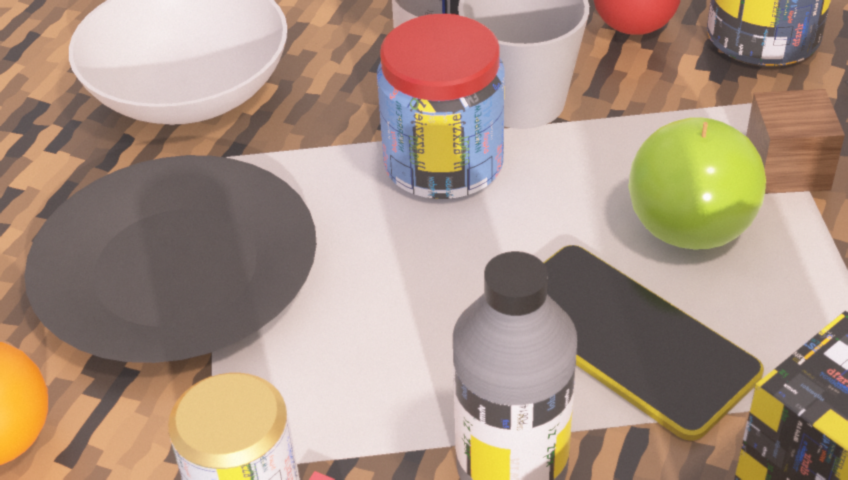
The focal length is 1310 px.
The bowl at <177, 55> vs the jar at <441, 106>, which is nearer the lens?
The jar

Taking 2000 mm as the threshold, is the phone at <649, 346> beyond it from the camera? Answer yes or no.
No

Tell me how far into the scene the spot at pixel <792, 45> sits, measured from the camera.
939 mm

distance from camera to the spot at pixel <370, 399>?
753 mm

